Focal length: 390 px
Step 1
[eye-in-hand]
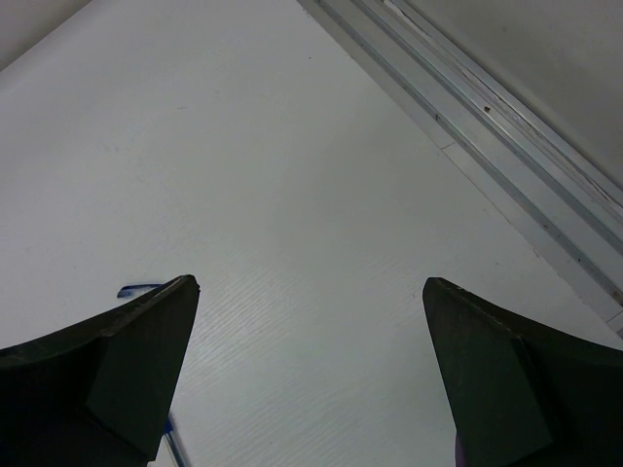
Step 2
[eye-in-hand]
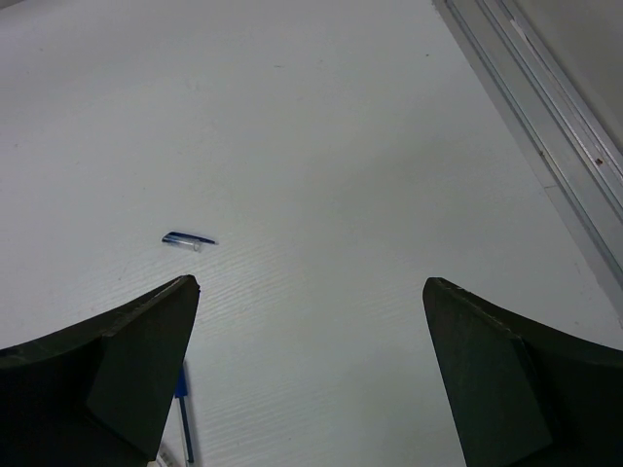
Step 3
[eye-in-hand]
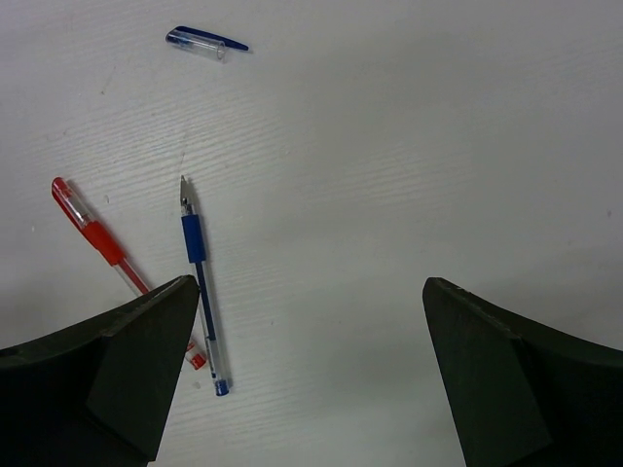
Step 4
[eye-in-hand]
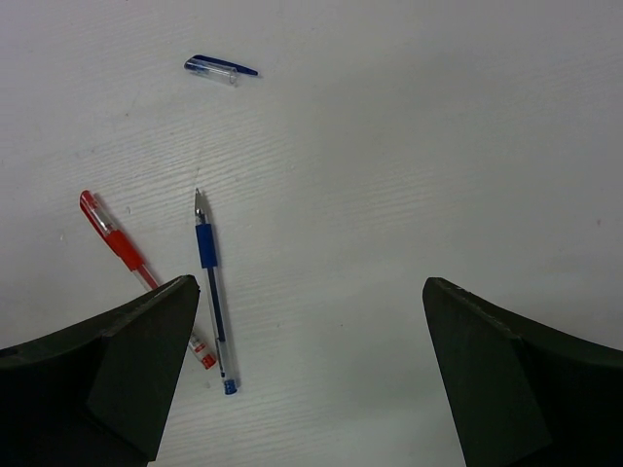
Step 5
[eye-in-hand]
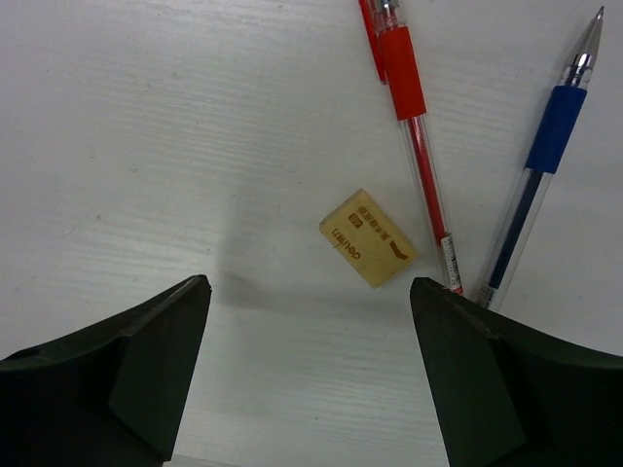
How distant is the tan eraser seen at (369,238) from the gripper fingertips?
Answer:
That's about 3.0 centimetres.
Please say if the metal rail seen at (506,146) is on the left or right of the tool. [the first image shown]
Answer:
Right, that's it.
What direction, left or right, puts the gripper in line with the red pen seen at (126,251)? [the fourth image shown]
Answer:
It's left for the red pen seen at (126,251).
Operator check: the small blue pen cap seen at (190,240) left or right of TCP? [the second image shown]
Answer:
Looks like left.
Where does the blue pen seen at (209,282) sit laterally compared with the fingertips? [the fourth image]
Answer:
That's 6.6 centimetres to the left.
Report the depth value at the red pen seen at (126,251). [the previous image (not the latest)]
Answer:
About 25.7 centimetres.
